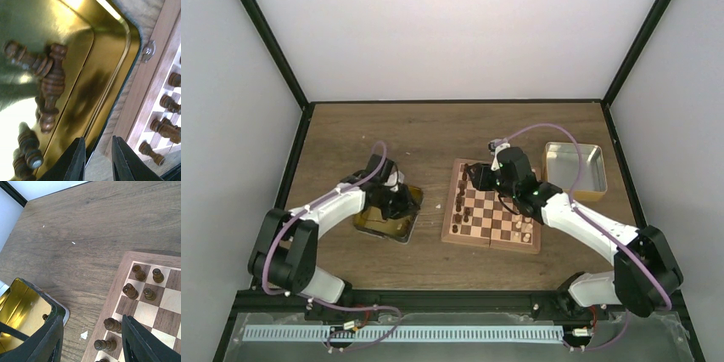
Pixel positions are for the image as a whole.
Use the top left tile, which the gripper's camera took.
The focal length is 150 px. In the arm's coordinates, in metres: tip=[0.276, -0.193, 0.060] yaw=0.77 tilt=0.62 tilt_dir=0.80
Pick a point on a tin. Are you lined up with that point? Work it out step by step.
Tin: pixel (103, 57)
Where the gripper would land, going straight down: (80, 126)
Gap right in the picture ≈ 0.029 m
Gap up in the picture ≈ 0.049 m
Picture right, in the arm's axes = (cos(yaw), sin(yaw)) = (cos(0.77), sin(0.77)) = (0.718, 0.696)
Picture up, in the arm's axes = (-sin(yaw), cos(yaw)) = (-0.696, 0.718)
Move = gap right · picture right + gap up · picture up = 0.029 · (0.718, 0.696) + 0.049 · (-0.696, 0.718) = (-0.013, 0.055) m
Goal = tip + move = (0.276, -0.193) + (-0.013, 0.055) = (0.263, -0.138) m
Distance to move = √((-0.013)² + 0.055²) = 0.057 m
Lined up (within 0.02 m)? 0.057 ≥ 0.02, so no
